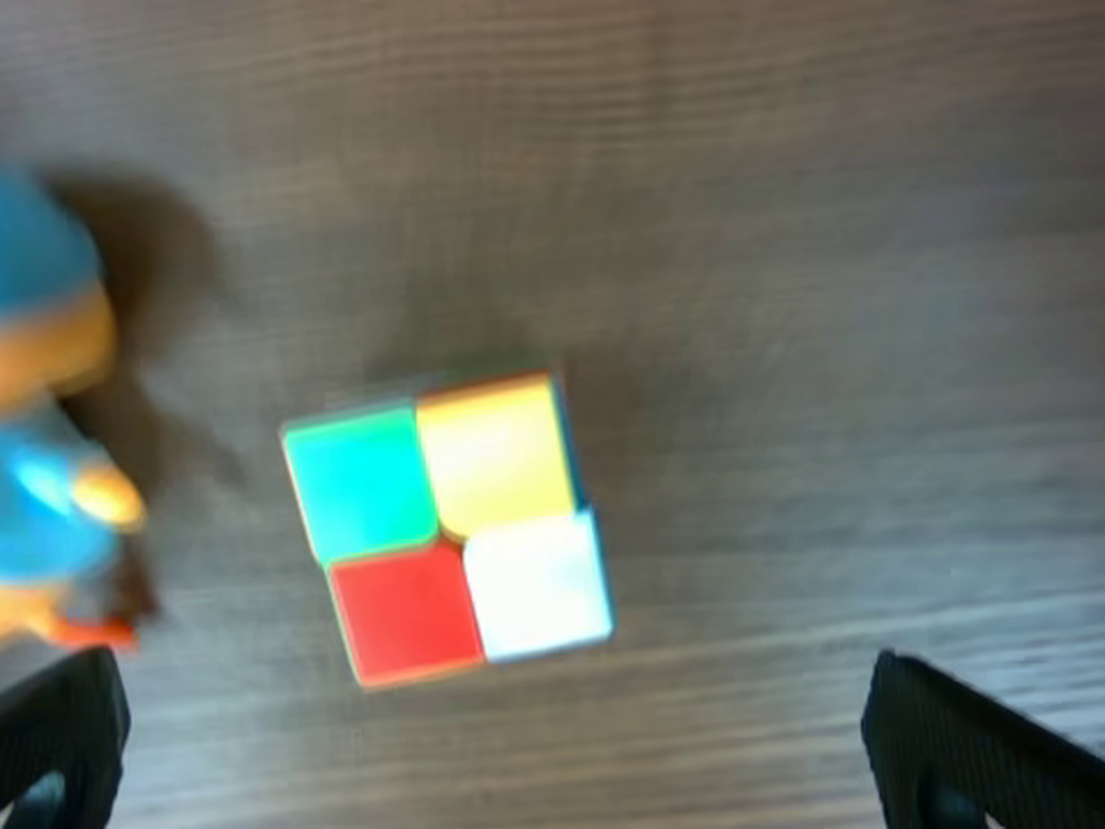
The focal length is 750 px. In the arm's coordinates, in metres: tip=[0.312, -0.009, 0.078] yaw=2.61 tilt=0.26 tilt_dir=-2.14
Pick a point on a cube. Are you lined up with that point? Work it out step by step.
Cube: pixel (532, 560)
Going straight down, the gripper lands at: (500, 568)
Offset right in the image ~ 0.006 m
Offset up in the image ~ 0.001 m
Image right, in the arm's axes = (cos(yaw), sin(yaw)) = (cos(2.61), sin(2.61)) = (-0.862, 0.507)
Image up, in the arm's axes = (-sin(yaw), cos(yaw)) = (-0.507, -0.862)
Move = offset right * image right + offset up * image up = 0.006 * (-0.862, 0.507) + 0.001 * (-0.507, -0.862) = (-0.006, 0.002) m
New position = tip + move = (0.312, -0.009) + (-0.006, 0.002) = (0.306, -0.007) m
Distance to move = sqrt((-0.006)**2 + 0.002**2) = 0.006 m
Lined up (within 0.02 m)? 0.006 < 0.02, so yes
